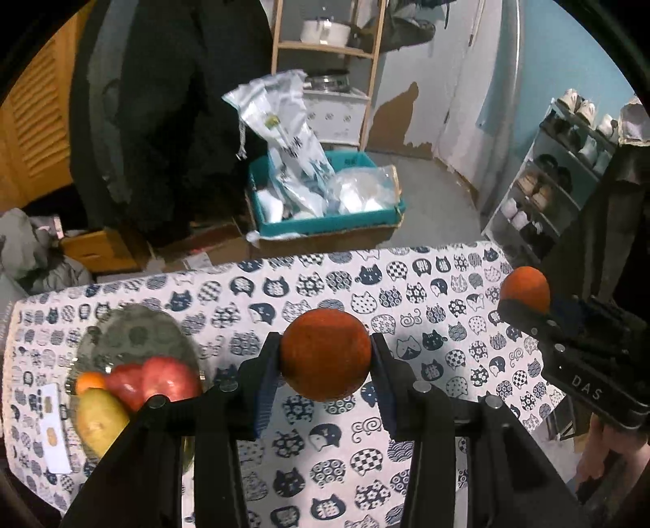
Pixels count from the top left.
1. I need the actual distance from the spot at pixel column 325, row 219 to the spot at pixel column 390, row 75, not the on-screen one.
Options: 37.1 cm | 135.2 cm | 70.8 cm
135.2 cm
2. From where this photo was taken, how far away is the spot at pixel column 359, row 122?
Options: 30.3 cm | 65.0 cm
65.0 cm
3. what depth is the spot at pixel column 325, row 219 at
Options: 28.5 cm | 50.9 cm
50.9 cm
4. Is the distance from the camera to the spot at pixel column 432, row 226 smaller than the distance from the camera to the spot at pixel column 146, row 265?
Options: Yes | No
No
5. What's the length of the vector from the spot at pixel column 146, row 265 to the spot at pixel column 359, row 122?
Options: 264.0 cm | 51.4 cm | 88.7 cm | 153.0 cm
88.7 cm
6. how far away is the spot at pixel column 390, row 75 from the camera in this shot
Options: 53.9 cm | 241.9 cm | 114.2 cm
114.2 cm
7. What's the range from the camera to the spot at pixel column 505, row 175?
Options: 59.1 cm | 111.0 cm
111.0 cm
